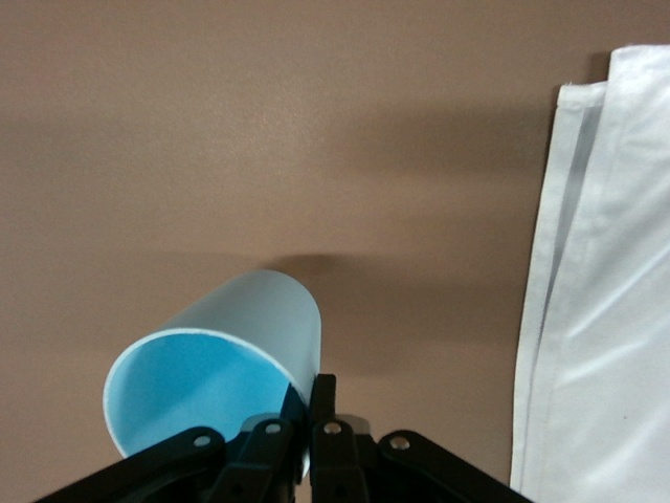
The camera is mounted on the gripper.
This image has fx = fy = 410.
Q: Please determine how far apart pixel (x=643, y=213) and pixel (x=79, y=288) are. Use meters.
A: around 0.327 meters
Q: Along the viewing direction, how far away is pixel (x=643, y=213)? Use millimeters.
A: around 203 millimeters
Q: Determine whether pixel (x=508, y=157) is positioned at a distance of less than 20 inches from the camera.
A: yes
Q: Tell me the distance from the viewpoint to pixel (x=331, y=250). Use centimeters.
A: around 23.1 centimeters
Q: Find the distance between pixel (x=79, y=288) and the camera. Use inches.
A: around 10.1 inches
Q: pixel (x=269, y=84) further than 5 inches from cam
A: yes
